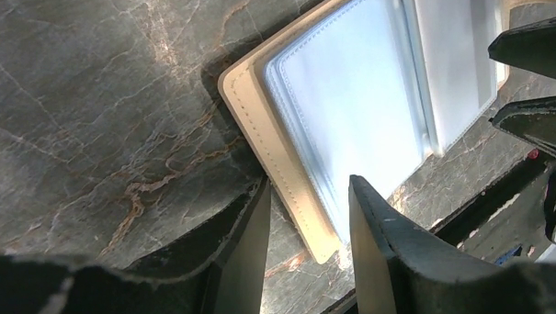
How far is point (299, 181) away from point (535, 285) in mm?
123

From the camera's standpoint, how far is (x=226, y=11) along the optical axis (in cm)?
12.1

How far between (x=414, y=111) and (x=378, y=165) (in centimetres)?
3.0

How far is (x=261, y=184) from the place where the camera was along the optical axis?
134 mm

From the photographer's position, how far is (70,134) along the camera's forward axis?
0.11 meters

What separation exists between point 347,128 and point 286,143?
0.03 metres

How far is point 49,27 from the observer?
9.9cm

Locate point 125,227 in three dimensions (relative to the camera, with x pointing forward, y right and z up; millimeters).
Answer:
(130, -47, -22)

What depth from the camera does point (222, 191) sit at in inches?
5.70

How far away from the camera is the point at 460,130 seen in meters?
0.20

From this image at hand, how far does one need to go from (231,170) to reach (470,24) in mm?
125

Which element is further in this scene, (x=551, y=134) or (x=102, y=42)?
(x=551, y=134)

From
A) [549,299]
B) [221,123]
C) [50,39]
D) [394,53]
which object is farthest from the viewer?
[394,53]

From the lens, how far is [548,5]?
22.5 centimetres

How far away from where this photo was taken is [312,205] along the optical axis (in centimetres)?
16.2

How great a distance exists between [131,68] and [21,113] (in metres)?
0.03

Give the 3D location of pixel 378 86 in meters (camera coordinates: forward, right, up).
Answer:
(0.156, 0.040, 0.028)

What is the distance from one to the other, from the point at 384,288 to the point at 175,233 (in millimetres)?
87

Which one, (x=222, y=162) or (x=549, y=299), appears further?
(x=222, y=162)

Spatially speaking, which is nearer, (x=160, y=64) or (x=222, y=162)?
(x=160, y=64)

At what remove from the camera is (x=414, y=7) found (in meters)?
0.15

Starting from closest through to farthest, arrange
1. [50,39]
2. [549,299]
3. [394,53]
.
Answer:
[549,299], [50,39], [394,53]

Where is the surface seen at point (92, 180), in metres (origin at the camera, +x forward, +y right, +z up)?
(0.119, -0.053, -0.006)
